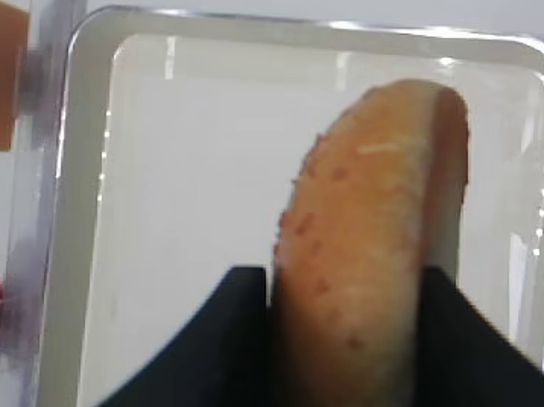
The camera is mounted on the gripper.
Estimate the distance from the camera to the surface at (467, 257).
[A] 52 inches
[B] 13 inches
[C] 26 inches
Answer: B
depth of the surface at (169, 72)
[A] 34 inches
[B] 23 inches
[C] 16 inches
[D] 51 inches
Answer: C
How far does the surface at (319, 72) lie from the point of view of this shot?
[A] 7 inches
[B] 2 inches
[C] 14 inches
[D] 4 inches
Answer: C
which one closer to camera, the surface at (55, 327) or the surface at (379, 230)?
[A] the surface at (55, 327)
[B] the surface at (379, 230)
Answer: B
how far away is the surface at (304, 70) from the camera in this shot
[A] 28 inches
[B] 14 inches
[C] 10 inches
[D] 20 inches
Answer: B
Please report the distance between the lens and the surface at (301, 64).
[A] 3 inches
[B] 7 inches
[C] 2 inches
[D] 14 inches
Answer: D
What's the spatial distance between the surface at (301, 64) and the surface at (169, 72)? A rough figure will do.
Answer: 3 inches
